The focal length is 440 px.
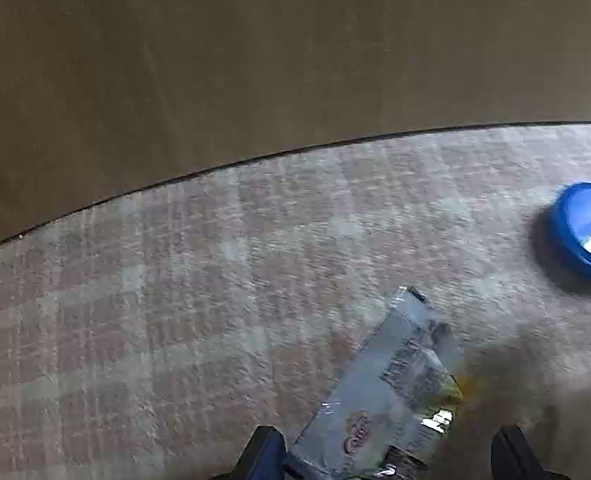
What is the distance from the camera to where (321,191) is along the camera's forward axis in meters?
0.20

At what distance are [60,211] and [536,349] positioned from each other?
239 mm

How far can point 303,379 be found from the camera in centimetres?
15.8

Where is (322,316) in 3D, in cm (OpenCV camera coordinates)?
(1.1, 3.0, 16.9)

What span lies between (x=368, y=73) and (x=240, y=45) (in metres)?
0.06

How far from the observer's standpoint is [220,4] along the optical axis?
15.5 cm

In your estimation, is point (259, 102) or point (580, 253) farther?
point (259, 102)

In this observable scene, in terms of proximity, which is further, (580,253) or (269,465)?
(580,253)

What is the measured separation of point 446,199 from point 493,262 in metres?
0.04

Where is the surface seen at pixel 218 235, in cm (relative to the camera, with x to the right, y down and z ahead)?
(-3.5, -0.3, 19.5)

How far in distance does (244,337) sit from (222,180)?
3.13 inches

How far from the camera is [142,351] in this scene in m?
0.17

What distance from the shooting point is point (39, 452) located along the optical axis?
6.14 inches

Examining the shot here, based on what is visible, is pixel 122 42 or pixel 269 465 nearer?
pixel 269 465

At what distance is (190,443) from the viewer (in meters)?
0.15

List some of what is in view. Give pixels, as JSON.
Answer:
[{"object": "crinkled snack packet", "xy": [388, 414]}]

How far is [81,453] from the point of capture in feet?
0.50

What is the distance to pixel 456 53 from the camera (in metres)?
0.18
